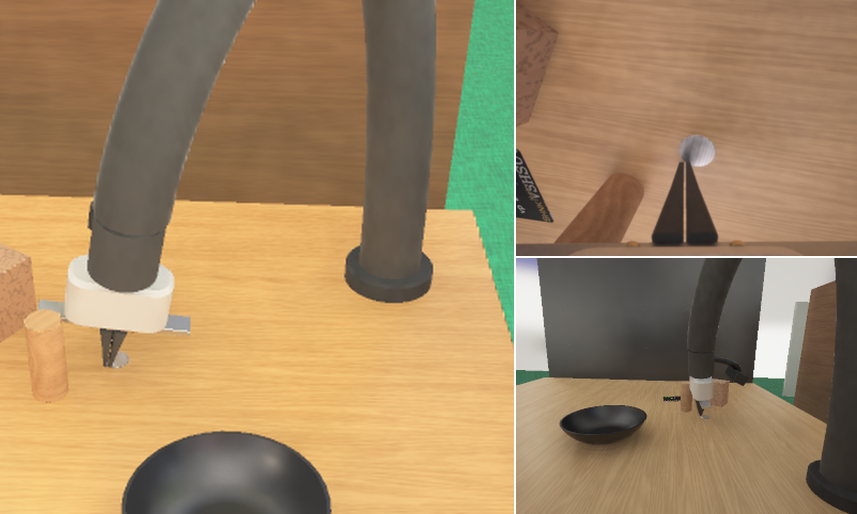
The coin at 697,150 appears at a camera distance of 112 millimetres.
From the viewpoint of this photo, the cylinder at 606,212 is 102 millimetres away.
The estimated depth of the point at 659,64 from the camera is 96 millimetres.
The camera sees the point at 606,64 at a depth of 100 millimetres.
The z-distance from the camera to the point at 704,45 is 88 millimetres.
With the point at 528,5 set to zero depth, the point at 532,227 sits at 92 millimetres.
In this image, the depth of the point at 548,14 is roughly 94 millimetres.
Taking depth into account, the cylinder at 606,212 and the coin at 697,150 are 65 millimetres apart.
